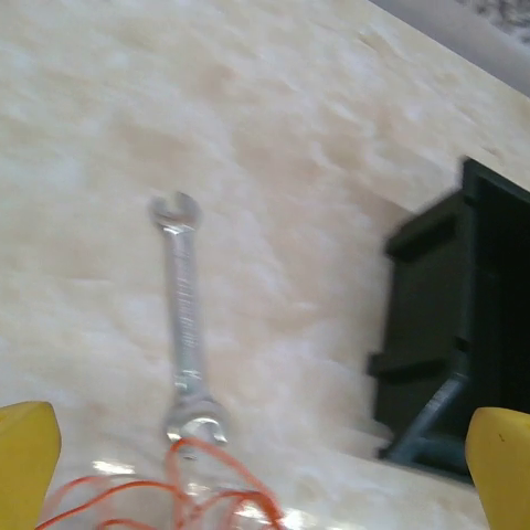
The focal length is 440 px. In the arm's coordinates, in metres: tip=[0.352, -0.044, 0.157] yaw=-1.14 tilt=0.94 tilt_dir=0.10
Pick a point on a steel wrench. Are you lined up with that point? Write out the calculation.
Steel wrench: at (197, 416)
Going straight down, the gripper lands at: (144, 443)
Error right in the image ≈ 0.025 m
Error up in the image ≈ 0.013 m
Image right, in the arm's axes = (cos(yaw), sin(yaw)) = (cos(-1.14), sin(-1.14)) = (0.418, -0.909)
Image up, in the arm's axes = (-sin(yaw), cos(yaw)) = (0.909, 0.418)
Move = error right · image right + error up · image up = 0.025 · (0.418, -0.909) + 0.013 · (0.909, 0.418) = (0.022, -0.017) m
Goal = tip + move = (0.352, -0.044) + (0.022, -0.017) = (0.374, -0.061) m
Distance to move = √(0.022² + (-0.017)²) = 0.028 m
Lined up (within 0.02 m)? 0.028 ≥ 0.02, so no
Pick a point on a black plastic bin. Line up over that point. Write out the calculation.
Black plastic bin: at (499, 320)
Going straight down, the gripper lands at: (144, 443)
Error right in the image ≈ 0.252 m
Error up in the image ≈ 0.091 m
Image right, in the arm's axes = (cos(yaw), sin(yaw)) = (cos(-1.14), sin(-1.14)) = (0.418, -0.909)
Image up, in the arm's axes = (-sin(yaw), cos(yaw)) = (0.909, 0.418)
Move = error right · image right + error up · image up = 0.252 · (0.418, -0.909) + 0.091 · (0.909, 0.418) = (0.188, -0.191) m
Goal = tip + move = (0.352, -0.044) + (0.188, -0.191) = (0.540, -0.235) m
Distance to move = √(0.188² + (-0.191)²) = 0.268 m
Lined up before moving (within 0.02 m)? 0.268 ≥ 0.02, so no
